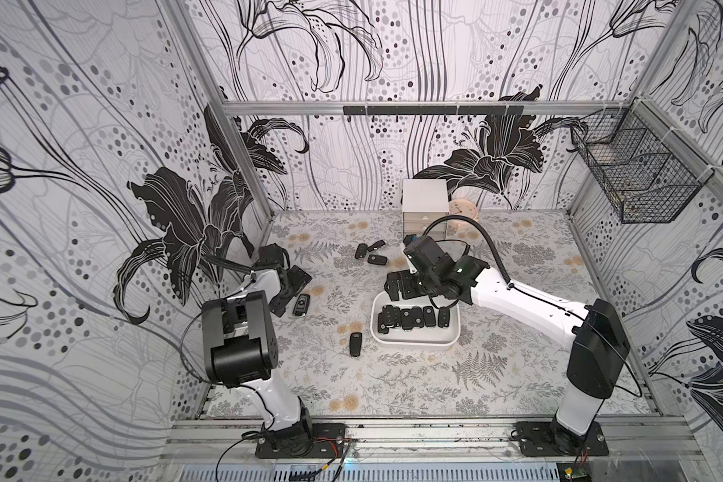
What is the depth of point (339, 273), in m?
1.06
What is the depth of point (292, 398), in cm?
65.1
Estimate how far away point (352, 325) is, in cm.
94.3
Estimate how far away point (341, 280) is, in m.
1.04
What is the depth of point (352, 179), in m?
1.17
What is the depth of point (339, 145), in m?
1.05
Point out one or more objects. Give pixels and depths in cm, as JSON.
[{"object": "black key near tray", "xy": [385, 317], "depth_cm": 93.2}, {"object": "black key", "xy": [396, 310], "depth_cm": 95.5}, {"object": "black key front", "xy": [407, 316], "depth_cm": 94.2}, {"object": "black upright key", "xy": [356, 338], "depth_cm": 90.4}]
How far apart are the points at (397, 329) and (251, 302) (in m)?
0.50
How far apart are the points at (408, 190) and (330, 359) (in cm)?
58.6
